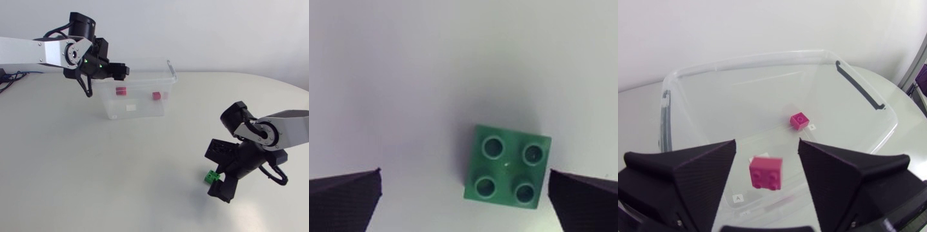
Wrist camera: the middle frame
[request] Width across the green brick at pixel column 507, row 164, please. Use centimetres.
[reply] Around 3.3 cm across.
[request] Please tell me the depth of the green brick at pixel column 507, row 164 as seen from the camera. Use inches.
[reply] 4.6 in.
